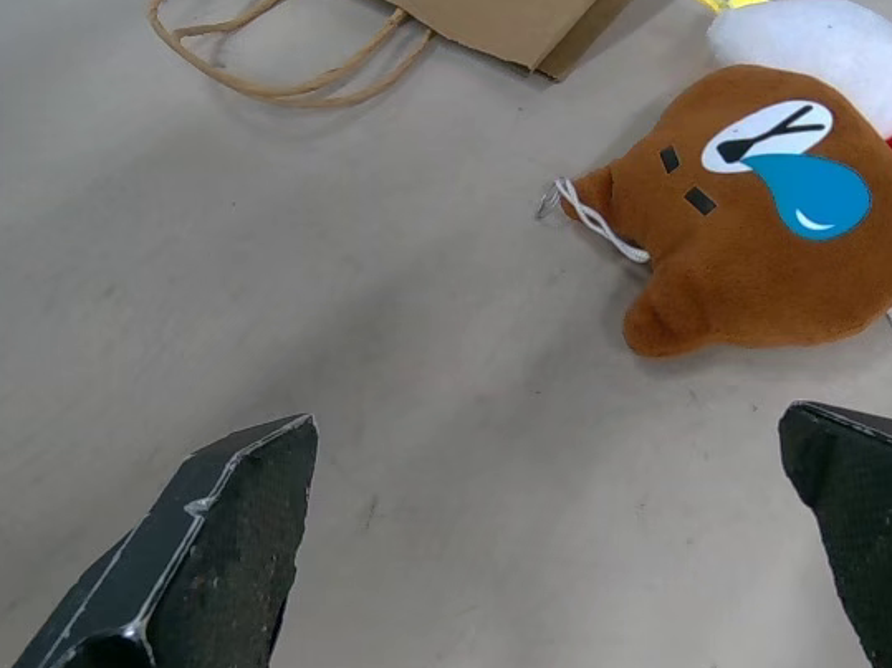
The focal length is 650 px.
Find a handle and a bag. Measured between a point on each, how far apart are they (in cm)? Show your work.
Handle: at (278, 95), depth ≈ 25.6 cm
Bag: at (537, 15), depth ≈ 26.4 cm
Offset across the image ≈ 10.9 cm
Depth offset = 26.4 − 25.6 = 0.8 cm
Distance = √(offset across the image² + depth offset²) = √(10.9² + 0.8²) = 10.9 cm
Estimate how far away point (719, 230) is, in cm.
18.7
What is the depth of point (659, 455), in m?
0.193
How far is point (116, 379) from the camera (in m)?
0.197
